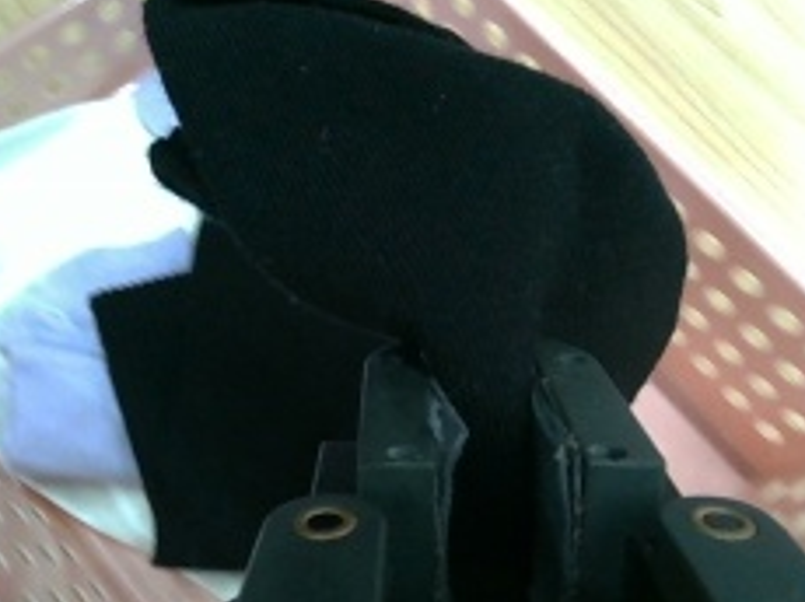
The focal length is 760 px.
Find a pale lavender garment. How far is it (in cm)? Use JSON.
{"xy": [61, 446], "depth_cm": 23.1}
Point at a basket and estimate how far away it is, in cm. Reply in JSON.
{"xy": [792, 418], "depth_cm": 24.0}
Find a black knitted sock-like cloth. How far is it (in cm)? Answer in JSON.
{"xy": [428, 190], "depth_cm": 9.8}
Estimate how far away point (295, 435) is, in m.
0.25
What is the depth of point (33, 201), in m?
0.27
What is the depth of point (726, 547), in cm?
6.6
